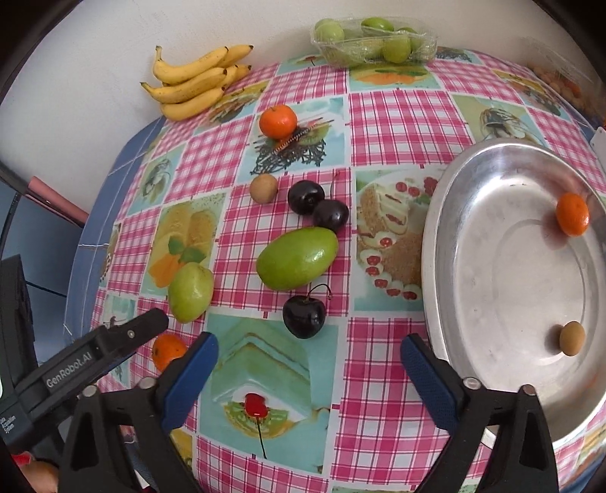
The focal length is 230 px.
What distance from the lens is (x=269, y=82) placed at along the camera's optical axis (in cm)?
29.2

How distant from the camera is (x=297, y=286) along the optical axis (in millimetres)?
151

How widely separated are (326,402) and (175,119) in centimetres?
51.4

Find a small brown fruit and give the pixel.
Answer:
(572, 338)

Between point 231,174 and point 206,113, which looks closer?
point 231,174

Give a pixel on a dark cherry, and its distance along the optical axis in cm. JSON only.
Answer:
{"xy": [304, 317], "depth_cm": 14.1}

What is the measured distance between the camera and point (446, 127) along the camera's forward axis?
16.9 centimetres

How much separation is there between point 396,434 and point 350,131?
0.847 ft

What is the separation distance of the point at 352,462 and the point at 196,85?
53.2 cm

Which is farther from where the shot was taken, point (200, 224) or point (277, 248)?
point (200, 224)

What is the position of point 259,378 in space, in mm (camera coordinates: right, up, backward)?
(-36, -83, -157)

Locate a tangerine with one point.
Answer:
[573,213]

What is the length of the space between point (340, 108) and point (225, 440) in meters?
0.348

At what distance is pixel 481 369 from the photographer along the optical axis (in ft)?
0.361

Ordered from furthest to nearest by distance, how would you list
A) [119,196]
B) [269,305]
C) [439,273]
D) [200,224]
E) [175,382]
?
1. [119,196]
2. [200,224]
3. [269,305]
4. [439,273]
5. [175,382]

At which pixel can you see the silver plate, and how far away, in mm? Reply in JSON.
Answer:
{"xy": [492, 303], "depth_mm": 120}

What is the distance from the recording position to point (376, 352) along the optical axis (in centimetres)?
13.8

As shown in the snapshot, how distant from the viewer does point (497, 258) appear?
126 millimetres

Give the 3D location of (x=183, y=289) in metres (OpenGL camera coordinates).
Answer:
(-0.097, -0.017, -0.164)

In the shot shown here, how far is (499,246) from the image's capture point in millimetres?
128

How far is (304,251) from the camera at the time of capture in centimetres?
14.3
